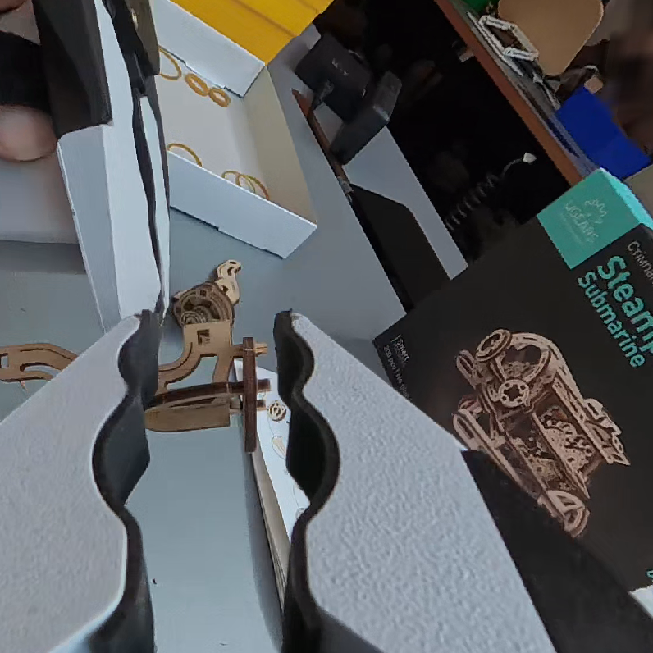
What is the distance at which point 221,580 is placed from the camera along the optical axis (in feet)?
0.855

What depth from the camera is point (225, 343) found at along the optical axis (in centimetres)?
17.2

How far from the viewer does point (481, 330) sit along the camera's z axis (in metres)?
0.419

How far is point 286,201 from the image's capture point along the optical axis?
471mm

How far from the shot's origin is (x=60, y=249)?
0.644ft

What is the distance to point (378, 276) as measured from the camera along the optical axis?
543 mm

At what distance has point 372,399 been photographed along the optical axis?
0.107 m
